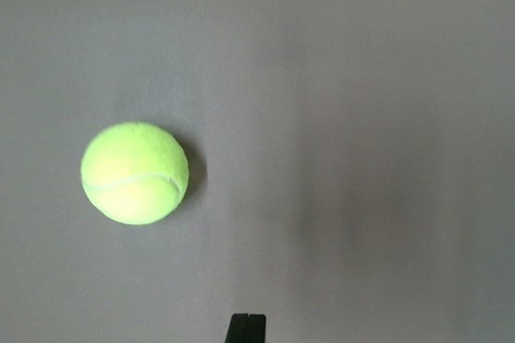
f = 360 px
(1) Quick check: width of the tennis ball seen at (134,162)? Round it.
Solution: 7 cm
